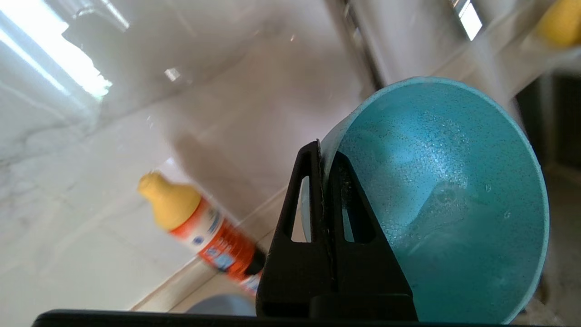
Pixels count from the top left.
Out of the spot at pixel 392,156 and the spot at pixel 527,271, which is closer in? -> The spot at pixel 527,271.
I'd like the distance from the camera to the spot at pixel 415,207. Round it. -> 0.17 m.
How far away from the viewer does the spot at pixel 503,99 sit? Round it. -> 0.47 m.
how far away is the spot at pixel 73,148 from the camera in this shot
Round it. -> 0.37 m.
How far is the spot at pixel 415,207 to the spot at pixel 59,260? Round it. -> 0.51 m.
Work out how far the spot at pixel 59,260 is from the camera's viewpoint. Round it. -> 0.43 m.
